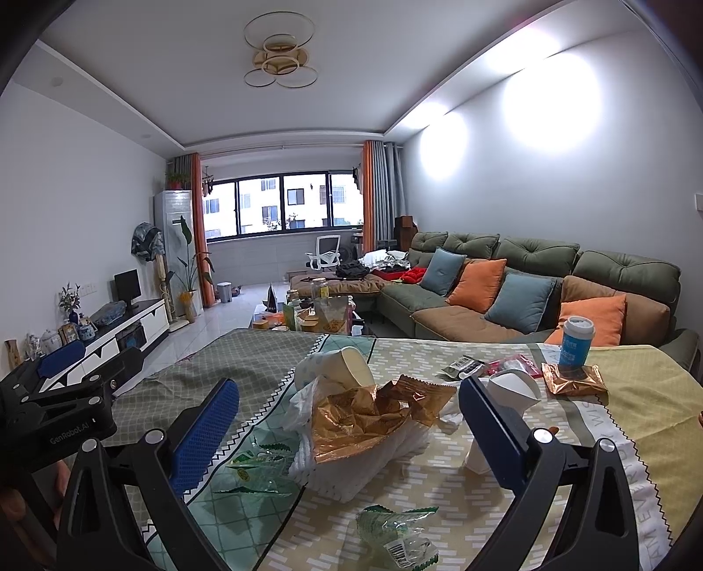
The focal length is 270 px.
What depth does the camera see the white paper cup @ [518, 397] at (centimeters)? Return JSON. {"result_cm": 17.0}
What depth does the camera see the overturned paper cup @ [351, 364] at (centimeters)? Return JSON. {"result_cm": 25.8}
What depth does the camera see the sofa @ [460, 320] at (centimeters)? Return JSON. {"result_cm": 146.7}
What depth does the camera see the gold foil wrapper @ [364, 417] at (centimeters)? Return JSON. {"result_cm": 20.3}
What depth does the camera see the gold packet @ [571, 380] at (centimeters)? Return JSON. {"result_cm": 25.3}
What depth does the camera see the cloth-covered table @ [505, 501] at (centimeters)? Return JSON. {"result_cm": 14.4}
